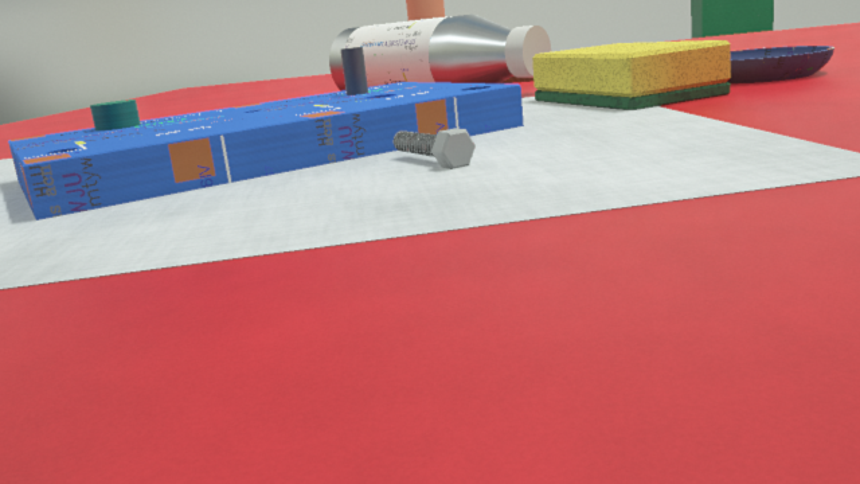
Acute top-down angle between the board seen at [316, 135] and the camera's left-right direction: 30°
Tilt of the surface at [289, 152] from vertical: 0°
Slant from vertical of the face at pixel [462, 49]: 14°
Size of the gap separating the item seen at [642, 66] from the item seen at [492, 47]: 2.2 centimeters
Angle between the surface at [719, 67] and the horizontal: 90°
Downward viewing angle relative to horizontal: 16°
